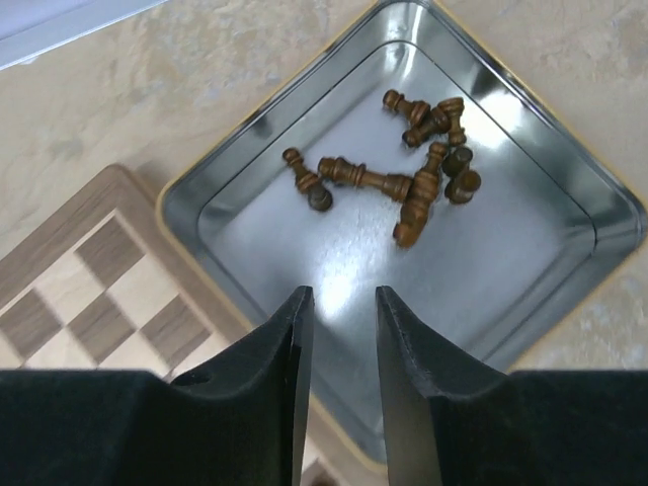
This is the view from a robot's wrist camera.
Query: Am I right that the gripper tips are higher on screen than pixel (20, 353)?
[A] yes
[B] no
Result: [A]
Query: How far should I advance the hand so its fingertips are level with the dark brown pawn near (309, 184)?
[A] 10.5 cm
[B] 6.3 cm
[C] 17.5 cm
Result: [A]
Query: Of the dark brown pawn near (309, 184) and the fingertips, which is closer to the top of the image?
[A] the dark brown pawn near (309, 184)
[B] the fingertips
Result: [A]
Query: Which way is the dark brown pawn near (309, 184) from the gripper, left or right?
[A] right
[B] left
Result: [B]
